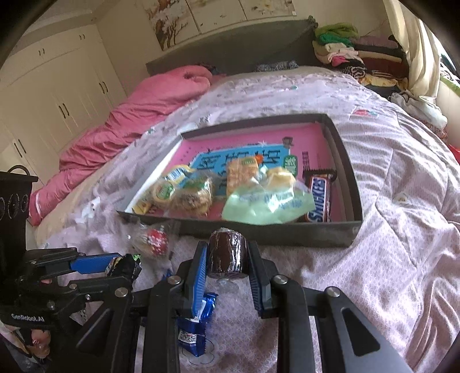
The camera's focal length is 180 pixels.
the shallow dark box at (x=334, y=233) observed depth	0.122m
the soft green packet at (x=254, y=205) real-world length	0.074m
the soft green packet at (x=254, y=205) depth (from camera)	0.149m
